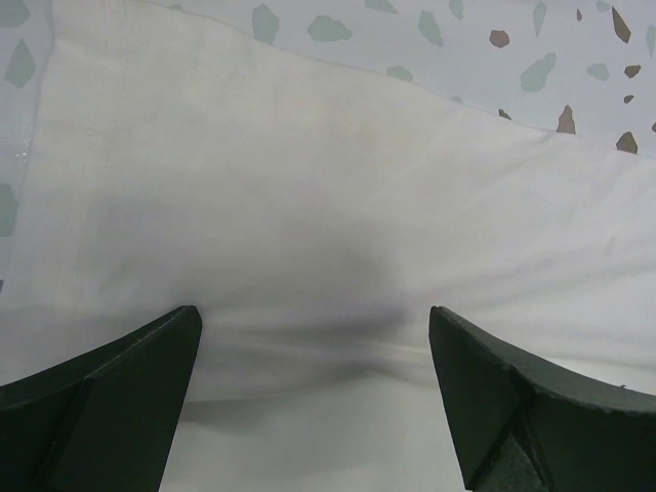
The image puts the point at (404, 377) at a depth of 17.9 centimetres.
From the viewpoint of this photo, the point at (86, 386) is 8.0 centimetres away.
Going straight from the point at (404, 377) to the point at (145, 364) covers 11.4 centimetres.
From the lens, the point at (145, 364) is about 10.4 centimetres away.
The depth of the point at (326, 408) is 17.0 centimetres.
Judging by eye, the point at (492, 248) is 18.5 centimetres from the camera.
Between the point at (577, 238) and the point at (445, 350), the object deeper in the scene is the point at (577, 238).
